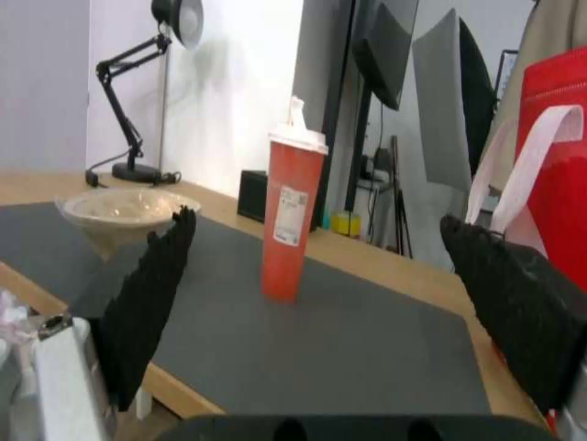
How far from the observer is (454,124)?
62.40 inches

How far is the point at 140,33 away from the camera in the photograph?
1.110 meters

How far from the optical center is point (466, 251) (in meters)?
0.108

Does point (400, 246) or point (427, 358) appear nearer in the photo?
point (427, 358)

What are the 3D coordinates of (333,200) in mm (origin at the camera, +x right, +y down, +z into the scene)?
(181, -64, 1356)

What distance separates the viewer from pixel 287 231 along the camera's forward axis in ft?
1.358

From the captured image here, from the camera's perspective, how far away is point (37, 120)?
1097 mm

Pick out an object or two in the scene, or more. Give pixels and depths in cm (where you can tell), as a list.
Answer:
- red-and-white takeout bag (550,178): 25.7 cm
- red cup (293,217): 41.0 cm
- beige dome-shaped bowl (122,211)

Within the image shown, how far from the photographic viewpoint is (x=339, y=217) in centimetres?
113.0

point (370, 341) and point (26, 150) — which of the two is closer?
point (370, 341)

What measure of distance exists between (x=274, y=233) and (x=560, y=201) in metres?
0.307

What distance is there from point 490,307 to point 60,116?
58.69 inches

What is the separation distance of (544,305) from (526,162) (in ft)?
0.785

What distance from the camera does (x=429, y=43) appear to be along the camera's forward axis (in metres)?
1.624

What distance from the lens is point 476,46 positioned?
4.982 feet

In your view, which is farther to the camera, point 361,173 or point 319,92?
point 361,173

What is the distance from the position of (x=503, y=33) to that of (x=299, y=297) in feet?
9.569

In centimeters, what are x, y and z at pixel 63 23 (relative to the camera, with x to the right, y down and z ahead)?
(-87.1, -55.4, 111.3)
